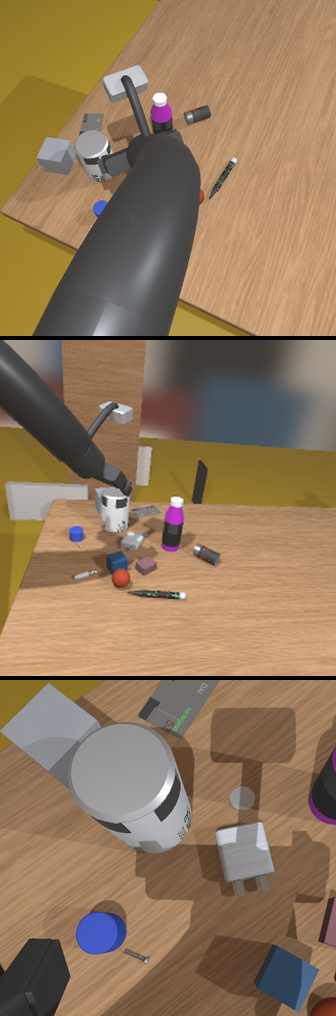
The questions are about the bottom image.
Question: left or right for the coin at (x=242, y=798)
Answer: right

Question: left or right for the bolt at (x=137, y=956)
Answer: left

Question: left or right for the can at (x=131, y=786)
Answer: left

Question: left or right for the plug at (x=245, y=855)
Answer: right

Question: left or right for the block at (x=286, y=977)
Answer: right

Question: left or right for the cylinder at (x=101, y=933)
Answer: left

